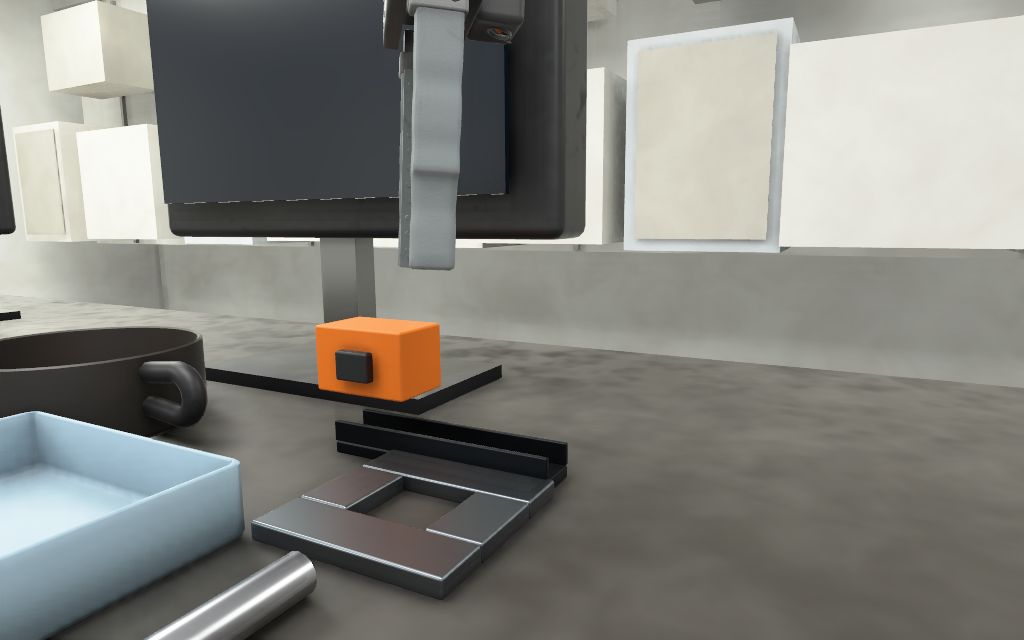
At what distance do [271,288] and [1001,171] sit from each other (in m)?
5.390

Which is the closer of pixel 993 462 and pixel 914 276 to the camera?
pixel 993 462

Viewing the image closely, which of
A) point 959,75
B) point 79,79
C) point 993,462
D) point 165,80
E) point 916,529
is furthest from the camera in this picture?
point 79,79

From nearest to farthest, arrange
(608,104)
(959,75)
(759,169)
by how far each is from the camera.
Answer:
(959,75) < (759,169) < (608,104)

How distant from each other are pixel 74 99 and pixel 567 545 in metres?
7.061

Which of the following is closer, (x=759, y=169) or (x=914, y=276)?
(x=759, y=169)

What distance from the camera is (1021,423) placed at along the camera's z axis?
55.4 cm

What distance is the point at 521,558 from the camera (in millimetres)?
340

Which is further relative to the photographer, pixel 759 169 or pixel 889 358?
pixel 889 358

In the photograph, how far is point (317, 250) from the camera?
555.6cm

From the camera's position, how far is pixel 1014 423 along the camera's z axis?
0.555 metres

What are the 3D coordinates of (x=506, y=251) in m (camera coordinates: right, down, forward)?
(-0.040, -0.502, 4.689)

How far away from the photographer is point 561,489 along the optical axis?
1.399 feet

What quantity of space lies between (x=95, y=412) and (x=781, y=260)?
3.875 metres

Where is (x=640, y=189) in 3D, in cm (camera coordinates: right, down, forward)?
(53.3, -54.1, 265.3)

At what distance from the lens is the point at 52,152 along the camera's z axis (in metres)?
4.604

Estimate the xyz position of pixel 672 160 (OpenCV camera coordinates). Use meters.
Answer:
(0.646, -0.642, 2.576)

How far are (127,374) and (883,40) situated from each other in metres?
2.476

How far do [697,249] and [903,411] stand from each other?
207.2 cm

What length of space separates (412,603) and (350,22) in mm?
516

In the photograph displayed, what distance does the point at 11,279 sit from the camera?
5441 millimetres

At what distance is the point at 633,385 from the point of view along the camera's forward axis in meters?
0.691

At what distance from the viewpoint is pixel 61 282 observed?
18.987 ft
